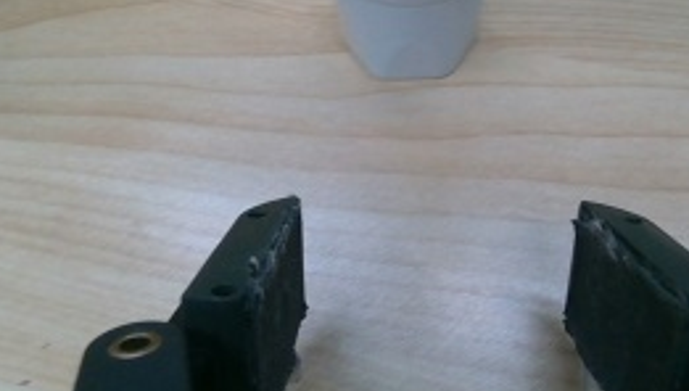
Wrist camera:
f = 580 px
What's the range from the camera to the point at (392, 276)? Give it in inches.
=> Approx. 4.7 in.
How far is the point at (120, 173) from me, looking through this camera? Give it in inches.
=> Approx. 5.6 in.
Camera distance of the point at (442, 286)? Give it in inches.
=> Approx. 4.6 in.
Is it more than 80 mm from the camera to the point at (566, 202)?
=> Yes.
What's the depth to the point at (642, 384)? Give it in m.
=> Approx. 0.072 m.
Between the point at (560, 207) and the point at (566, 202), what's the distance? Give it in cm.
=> Approx. 0.2 cm.
